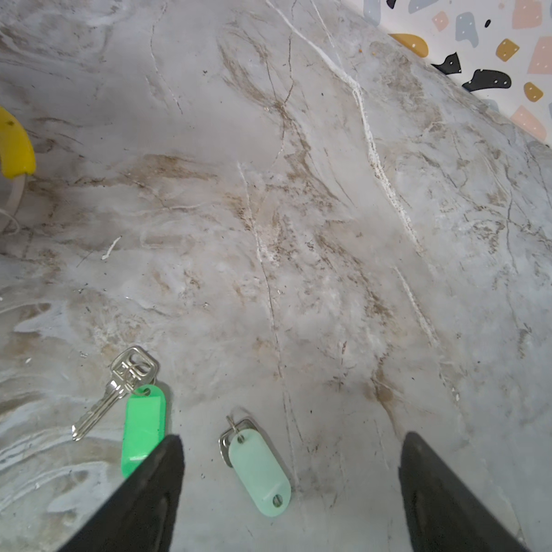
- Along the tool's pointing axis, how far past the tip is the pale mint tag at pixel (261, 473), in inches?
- 2.2 in
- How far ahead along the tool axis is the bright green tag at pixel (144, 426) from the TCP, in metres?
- 0.062 m
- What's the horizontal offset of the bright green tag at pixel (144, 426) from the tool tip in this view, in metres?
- Left: 0.084 m
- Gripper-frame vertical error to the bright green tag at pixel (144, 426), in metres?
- Down: 0.068 m
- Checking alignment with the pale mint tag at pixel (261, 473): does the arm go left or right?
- Left
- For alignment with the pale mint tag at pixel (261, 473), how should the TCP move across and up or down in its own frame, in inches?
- Left: 0.7 in; down: 3.9 in
